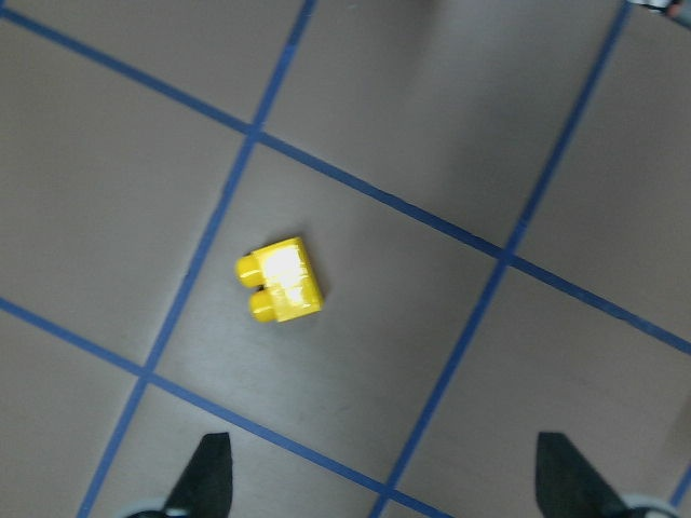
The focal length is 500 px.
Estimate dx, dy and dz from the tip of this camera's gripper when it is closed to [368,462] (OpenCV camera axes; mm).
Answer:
(6, 128, 300)

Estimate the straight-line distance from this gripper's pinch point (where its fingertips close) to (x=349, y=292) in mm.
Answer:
287

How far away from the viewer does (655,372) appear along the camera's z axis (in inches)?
17.74

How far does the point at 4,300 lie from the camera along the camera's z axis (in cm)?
44.8

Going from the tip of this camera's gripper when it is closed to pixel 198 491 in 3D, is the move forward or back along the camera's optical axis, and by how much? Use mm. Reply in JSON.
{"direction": "back", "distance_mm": 45}

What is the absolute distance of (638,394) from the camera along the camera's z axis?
17.81 inches

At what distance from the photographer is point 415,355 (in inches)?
17.75

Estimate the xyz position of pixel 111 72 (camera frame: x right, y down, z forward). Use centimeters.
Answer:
(-20.4, -16.2, 43.1)

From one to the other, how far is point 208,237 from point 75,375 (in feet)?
0.580

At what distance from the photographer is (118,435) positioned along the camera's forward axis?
1.507 ft

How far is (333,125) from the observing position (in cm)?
43.3

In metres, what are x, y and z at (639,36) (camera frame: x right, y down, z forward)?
(0.248, -0.192, 0.425)

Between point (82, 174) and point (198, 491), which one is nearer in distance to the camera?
point (198, 491)

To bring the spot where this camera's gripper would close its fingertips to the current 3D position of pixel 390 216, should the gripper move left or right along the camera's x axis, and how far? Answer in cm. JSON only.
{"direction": "right", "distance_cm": 2.4}

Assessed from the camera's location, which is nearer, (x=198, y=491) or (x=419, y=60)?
(x=198, y=491)

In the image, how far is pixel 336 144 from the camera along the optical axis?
0.434 meters

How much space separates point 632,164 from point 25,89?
0.531 metres

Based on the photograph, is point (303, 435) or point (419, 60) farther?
point (303, 435)

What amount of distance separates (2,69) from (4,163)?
3.18 inches

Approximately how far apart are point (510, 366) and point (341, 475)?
184 millimetres

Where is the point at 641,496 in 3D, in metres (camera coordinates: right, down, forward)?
(0.272, 0.219, 0.461)

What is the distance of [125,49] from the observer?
0.429m

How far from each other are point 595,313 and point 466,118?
207mm

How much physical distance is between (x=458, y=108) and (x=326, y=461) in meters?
0.337

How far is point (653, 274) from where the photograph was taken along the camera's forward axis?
0.442m
